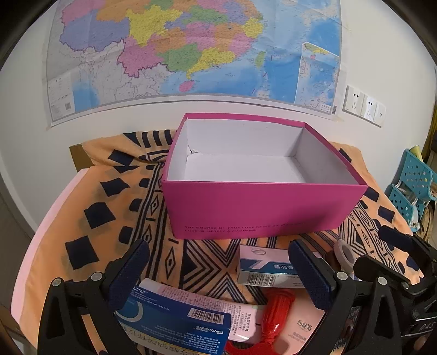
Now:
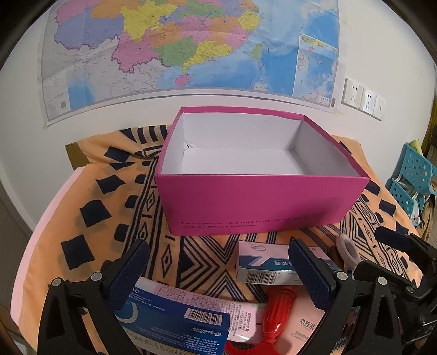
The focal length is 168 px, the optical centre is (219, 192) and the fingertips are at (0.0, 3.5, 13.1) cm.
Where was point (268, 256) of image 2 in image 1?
[268, 260]
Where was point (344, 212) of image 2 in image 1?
[343, 218]
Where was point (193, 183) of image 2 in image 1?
[198, 189]
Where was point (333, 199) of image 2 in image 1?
[332, 206]
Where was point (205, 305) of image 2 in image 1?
[207, 306]
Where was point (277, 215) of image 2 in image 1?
[277, 220]
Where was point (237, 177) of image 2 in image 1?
[240, 185]
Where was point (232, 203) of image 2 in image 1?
[235, 209]
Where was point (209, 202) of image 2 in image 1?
[213, 208]
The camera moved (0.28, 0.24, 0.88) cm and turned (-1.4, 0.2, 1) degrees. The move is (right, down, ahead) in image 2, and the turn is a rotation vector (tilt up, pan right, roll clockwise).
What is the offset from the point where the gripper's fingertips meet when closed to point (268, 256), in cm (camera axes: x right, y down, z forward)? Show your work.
Match in image 1: (268, 260)
Lens distortion: small
Without the rotation = (268, 260) rotated by (1.4, -0.2, -1) degrees = (268, 254)
Parallax in y = 254 − 256 = -2 px, too small to triangulate
Estimated depth ≈ 16.5 cm
Right of the camera ≈ 5.2 cm
Down from the camera ≈ 6.9 cm
Offset = (right, down, depth) − fingertips = (5.2, 6.9, 16.5) − (0.0, 3.5, 13.1) = (5.2, 3.4, 3.4) cm
If I closed now, would that point be between the fingertips? no
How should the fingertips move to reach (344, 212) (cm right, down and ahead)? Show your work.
Match in image 1: (343, 218)
Lens distortion: too large to triangulate
Estimated depth ≈ 22.3 cm
Right of the camera ≈ 21.0 cm
Down from the camera ≈ 3.3 cm
Offset = (right, down, depth) − fingertips = (21.0, 3.3, 22.3) − (0.0, 3.5, 13.1) = (21.0, -0.2, 9.2) cm
If I closed now, would that point be between the fingertips? no
